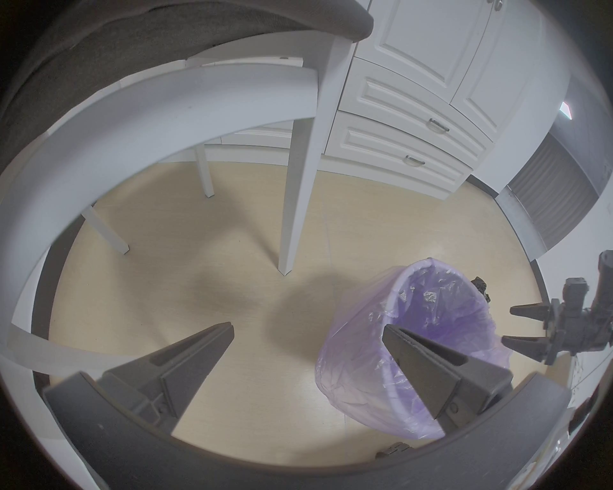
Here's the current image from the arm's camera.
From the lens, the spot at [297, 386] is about 28.0 centimeters away.
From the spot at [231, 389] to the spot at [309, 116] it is 44.6 centimeters.
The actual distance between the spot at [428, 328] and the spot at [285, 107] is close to 37.3 centimeters.
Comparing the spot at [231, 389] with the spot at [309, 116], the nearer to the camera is the spot at [309, 116].
